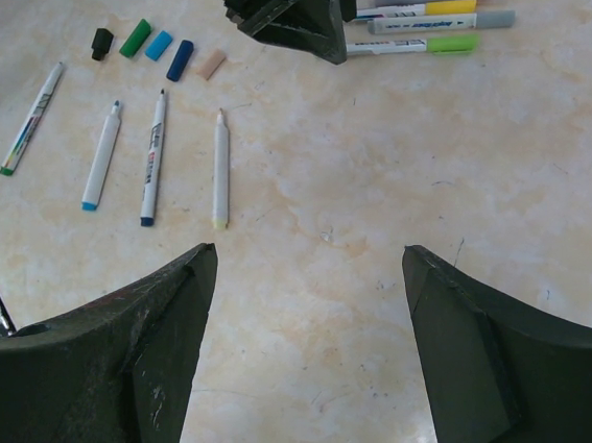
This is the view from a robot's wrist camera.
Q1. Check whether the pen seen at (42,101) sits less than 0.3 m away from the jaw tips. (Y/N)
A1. N

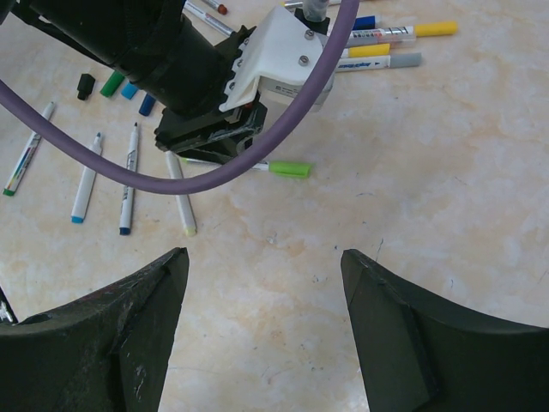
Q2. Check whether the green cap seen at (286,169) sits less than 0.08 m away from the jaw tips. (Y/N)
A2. N

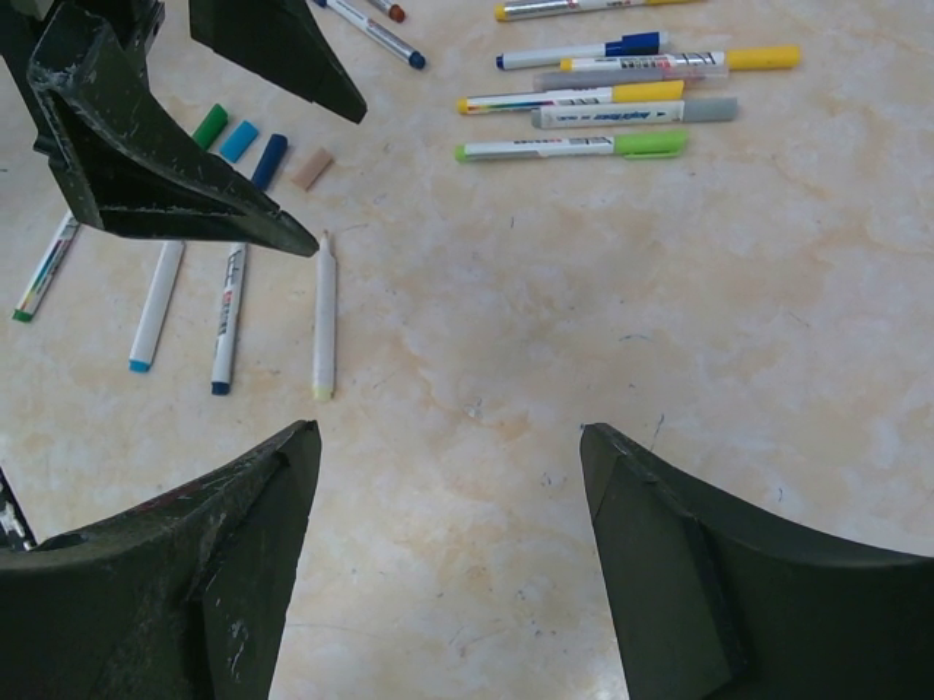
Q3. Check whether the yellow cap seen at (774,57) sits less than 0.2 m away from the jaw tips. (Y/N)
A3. N

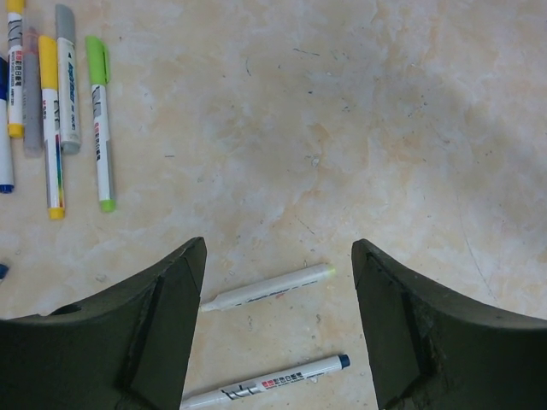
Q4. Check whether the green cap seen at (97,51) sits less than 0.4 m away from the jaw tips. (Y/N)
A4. Y

